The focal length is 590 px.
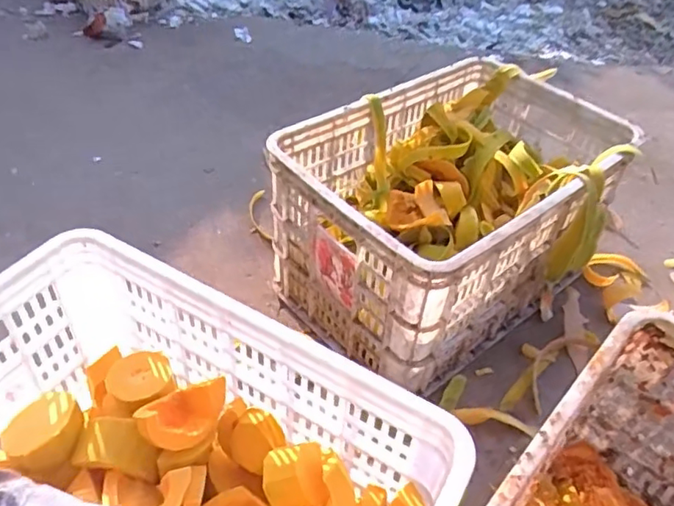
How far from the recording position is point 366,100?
3.118ft

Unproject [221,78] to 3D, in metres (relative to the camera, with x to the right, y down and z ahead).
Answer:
(-0.315, -0.477, 1.598)

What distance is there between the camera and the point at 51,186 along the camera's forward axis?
1297mm

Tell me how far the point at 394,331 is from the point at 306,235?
0.200 metres

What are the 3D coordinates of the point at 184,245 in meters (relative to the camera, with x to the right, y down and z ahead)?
(-0.286, -0.014, 1.100)

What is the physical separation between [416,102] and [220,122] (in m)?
0.564

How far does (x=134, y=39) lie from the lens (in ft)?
5.533

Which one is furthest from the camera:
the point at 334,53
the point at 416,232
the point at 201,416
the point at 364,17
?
the point at 364,17

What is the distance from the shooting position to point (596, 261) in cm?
113.1

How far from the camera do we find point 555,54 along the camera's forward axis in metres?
2.290

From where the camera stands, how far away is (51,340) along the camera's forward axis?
0.732 meters

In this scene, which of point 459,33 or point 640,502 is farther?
point 459,33

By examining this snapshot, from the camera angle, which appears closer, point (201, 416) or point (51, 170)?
point (201, 416)

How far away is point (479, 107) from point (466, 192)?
7.58 inches

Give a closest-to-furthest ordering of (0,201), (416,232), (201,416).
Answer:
(201,416) → (416,232) → (0,201)

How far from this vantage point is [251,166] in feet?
4.204

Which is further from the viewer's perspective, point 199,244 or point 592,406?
point 199,244

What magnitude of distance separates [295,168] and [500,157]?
0.399 m

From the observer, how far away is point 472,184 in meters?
1.035

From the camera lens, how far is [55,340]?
2.425 ft

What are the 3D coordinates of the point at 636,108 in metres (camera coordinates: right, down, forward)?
(0.957, -0.461, 1.868)

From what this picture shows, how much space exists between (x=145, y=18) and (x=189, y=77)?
417 mm

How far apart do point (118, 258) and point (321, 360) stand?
0.283 meters
